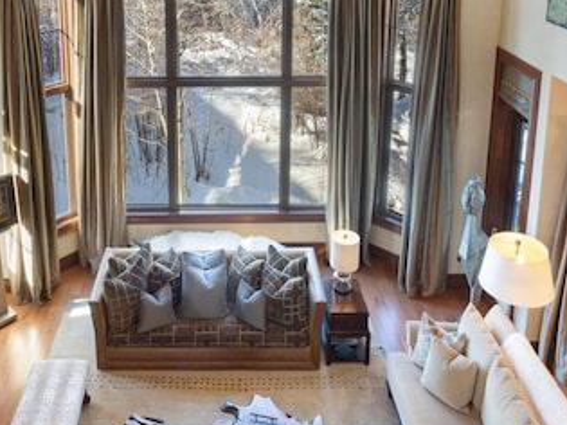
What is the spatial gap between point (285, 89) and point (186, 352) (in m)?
3.20

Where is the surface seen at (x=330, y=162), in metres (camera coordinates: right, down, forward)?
(0.47, -0.51, 9.11)

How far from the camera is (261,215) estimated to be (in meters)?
9.55

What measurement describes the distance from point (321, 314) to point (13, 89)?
135 inches

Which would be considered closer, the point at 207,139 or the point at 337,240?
the point at 337,240

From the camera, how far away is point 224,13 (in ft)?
29.2

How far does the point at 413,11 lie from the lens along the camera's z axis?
867 centimetres

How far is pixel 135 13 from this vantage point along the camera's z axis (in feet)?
28.9

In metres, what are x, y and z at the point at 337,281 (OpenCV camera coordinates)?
(0.46, 0.60, 7.74)

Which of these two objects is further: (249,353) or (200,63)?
(200,63)

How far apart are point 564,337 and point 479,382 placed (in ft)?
4.68

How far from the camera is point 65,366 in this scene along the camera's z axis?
661cm

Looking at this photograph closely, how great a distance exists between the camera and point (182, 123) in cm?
920

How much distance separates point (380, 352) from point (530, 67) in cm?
269

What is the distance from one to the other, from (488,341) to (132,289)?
2.82 metres

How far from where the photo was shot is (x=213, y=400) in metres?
6.99

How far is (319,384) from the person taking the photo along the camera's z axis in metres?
7.25

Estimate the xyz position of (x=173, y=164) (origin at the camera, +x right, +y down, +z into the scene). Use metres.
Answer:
(-1.17, -0.51, 9.33)

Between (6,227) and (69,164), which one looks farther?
(69,164)

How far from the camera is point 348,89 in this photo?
8.86m

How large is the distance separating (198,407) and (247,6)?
4.17 meters
